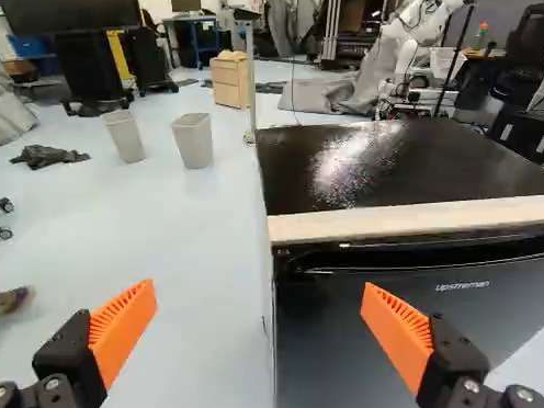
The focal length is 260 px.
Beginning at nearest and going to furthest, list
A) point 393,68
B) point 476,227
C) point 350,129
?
point 476,227 → point 350,129 → point 393,68

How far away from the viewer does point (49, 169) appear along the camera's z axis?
236.9cm

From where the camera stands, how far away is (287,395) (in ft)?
1.654

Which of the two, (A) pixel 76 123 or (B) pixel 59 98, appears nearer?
(A) pixel 76 123

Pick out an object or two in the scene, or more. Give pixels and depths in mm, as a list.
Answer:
- floor (196, 283): 1221 mm

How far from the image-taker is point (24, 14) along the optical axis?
2.888 meters

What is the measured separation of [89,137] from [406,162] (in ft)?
11.633

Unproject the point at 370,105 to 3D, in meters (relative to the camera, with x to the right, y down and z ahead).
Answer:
(1.128, -1.118, 3.178)

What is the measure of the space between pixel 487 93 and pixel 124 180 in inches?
124.78

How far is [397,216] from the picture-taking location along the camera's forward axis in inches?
13.53

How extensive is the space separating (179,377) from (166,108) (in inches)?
152.56

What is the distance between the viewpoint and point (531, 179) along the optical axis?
418mm

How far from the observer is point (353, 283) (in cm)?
30.6

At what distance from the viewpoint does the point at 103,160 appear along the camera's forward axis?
2463mm

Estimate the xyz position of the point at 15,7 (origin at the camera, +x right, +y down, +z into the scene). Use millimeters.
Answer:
(-2804, -2160, 2841)

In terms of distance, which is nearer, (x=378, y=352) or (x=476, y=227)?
(x=476, y=227)

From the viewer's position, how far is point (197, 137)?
6.720 feet

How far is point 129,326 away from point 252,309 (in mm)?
1038
